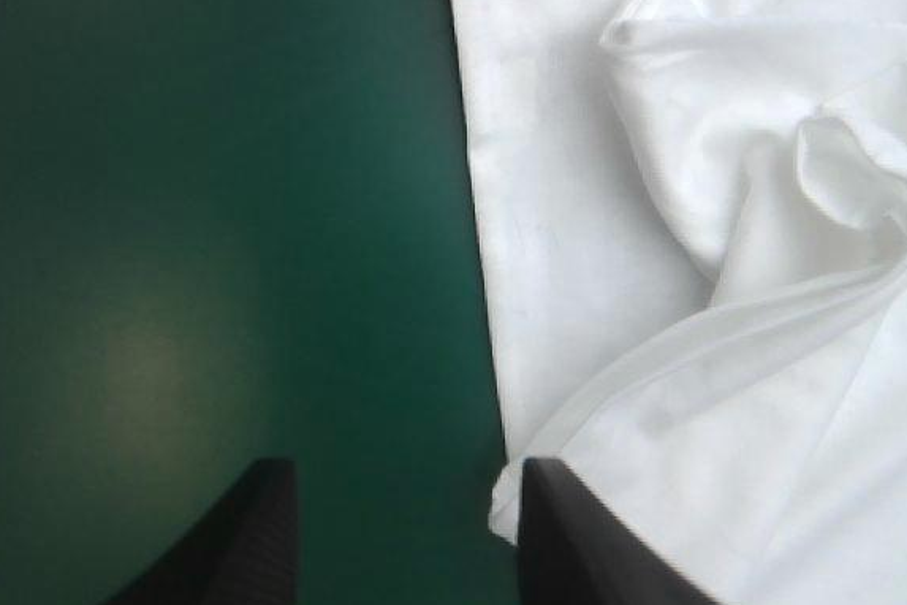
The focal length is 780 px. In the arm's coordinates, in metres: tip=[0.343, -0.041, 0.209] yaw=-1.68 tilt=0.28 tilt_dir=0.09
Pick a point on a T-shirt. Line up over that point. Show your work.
T-shirt: pixel (698, 282)
Going straight down, the gripper lands at: (433, 371)
Gap right in the picture ≈ 0.081 m
Gap up in the picture ≈ 0.026 m
Picture right, in the arm's axes = (cos(yaw), sin(yaw)) = (cos(-1.68), sin(-1.68)) = (-0.109, -0.994)
Picture up, in the arm's axes = (-sin(yaw), cos(yaw)) = (0.994, -0.109)
Move = gap right × picture right + gap up × picture up = 0.081 × (-0.109, -0.994) + 0.026 × (0.994, -0.109) = (0.017, -0.083) m
New position = tip + move = (0.343, -0.041) + (0.017, -0.083) = (0.360, -0.124) m
Distance to move = √(0.017² + (-0.083)²) = 0.085 m
Lined up before moving (within 0.02 m)? 0.085 ≥ 0.02, so no
